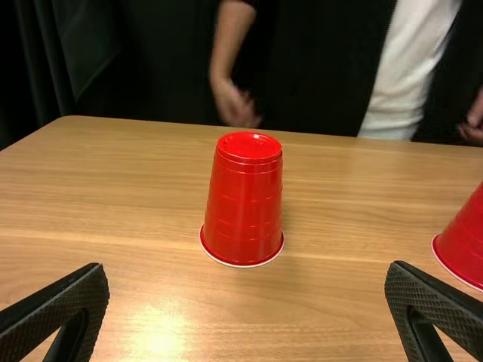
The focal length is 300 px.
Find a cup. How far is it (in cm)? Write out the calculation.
Position in the image: (240, 234)
Opposite edges: (241, 132), (241, 266)
Apparent size = 266 - 132 = 134 px
Actual size ≈ 13.4 cm
Distance = focal length × actual size / apparent size = 300 × 13.4 / 134 = 30.0 cm
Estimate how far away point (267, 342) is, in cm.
23.2
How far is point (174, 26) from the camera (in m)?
0.59
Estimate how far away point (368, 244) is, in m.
0.34
